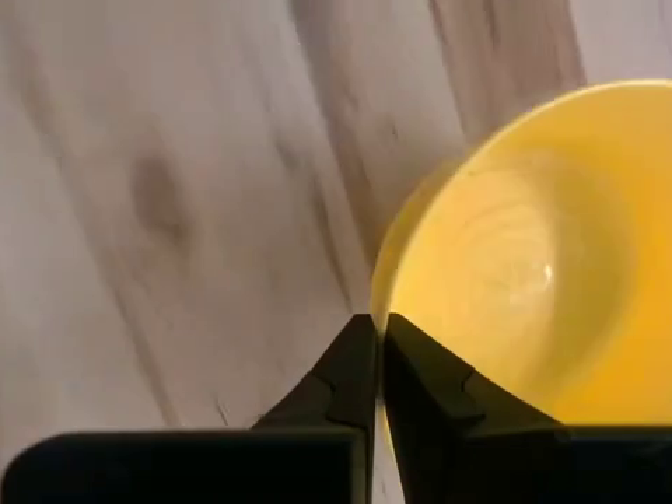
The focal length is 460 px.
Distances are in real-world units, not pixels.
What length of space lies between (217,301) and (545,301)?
11.7 cm

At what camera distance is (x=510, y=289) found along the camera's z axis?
5.98 inches

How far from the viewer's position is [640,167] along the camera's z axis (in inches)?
5.34

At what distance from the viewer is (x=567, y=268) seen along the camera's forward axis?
0.155 meters

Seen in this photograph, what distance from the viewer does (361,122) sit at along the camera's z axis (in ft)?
0.515

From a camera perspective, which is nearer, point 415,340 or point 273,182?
point 415,340

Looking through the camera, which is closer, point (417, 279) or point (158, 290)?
point (417, 279)

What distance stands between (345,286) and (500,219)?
5.8 centimetres

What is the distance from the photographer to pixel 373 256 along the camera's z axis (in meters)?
0.164

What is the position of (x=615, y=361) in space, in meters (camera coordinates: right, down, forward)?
(0.095, 0.037, 0.153)

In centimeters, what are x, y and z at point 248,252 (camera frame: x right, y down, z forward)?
(-3.2, 0.0, 16.6)

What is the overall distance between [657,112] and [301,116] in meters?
0.104

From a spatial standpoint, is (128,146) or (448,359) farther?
(128,146)

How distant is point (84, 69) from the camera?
15.9 cm

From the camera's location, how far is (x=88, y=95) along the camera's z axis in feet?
0.528

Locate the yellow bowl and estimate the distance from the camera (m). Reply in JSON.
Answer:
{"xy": [555, 266], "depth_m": 0.154}

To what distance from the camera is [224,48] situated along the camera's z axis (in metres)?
0.156

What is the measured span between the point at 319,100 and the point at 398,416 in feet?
0.366
